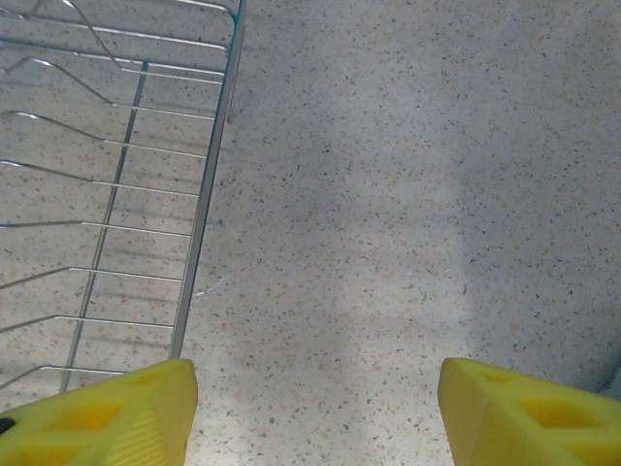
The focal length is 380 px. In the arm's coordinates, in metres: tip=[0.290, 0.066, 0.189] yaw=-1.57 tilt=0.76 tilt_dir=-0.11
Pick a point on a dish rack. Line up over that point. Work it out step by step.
Dish rack: at (93, 70)
Going straight down, the gripper lands at: (291, 360)
Offset right in the image ≈ -0.164 m
Offset up in the image ≈ 0.228 m
Image right, in the arm's axes = (cos(yaw), sin(yaw)) = (cos(-1.57), sin(-1.57)) = (0.001, -1.000)
Image up, in the arm's axes = (-sin(yaw), cos(yaw)) = (1.000, 0.001)
Move = offset right × image right + offset up × image up = -0.164 × (0.001, -1.000) + 0.228 × (1.000, 0.001) = (0.228, 0.164) m
Target = tip + move = (0.290, 0.066) + (0.228, 0.164) = (0.518, 0.230) m
Length of the move = √(0.228² + 0.164²) = 0.281 m
Lined up already (within 0.02 m)? 0.281 ≥ 0.02, so no
